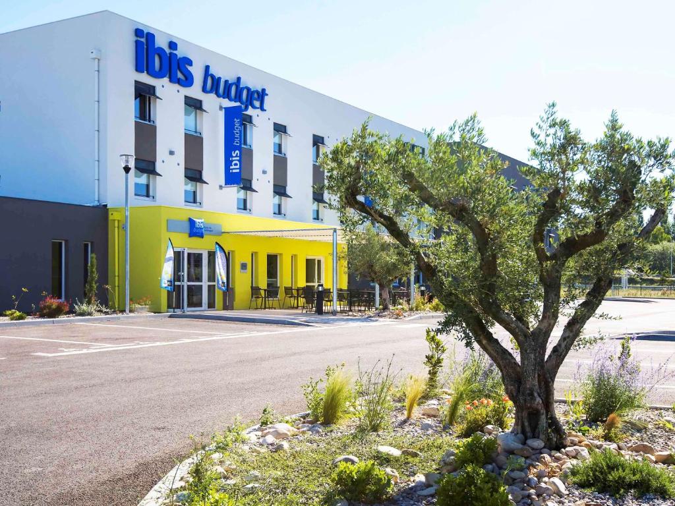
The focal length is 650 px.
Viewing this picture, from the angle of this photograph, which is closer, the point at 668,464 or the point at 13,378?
the point at 668,464

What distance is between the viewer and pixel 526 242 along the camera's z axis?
5176 millimetres

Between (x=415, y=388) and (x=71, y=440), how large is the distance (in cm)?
340

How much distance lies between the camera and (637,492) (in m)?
4.14

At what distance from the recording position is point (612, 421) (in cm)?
562

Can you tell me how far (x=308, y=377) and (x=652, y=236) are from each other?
5.89 metres

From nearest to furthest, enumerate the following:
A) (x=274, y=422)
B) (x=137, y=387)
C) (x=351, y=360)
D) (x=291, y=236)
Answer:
(x=274, y=422)
(x=137, y=387)
(x=351, y=360)
(x=291, y=236)

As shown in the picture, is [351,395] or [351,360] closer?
[351,395]

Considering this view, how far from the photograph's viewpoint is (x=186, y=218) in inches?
976

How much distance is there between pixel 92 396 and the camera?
8203 mm

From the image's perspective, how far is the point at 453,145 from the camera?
200 inches

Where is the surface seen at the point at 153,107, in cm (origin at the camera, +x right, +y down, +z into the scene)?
(-766, -607, 2683)

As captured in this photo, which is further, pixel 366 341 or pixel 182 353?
pixel 366 341

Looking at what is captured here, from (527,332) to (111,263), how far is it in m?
21.9

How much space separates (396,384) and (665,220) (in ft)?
13.8

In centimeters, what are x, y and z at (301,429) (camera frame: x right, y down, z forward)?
(-34, 168, 614)

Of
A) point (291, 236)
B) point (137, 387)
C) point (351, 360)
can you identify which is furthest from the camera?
point (291, 236)

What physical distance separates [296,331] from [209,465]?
13.0m

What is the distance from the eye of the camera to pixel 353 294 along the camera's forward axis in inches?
1008

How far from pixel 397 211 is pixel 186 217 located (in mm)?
20517

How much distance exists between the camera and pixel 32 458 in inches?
214

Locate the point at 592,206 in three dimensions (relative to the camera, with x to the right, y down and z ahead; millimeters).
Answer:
(1903, -347, 4820)

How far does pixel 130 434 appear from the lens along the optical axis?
20.6ft
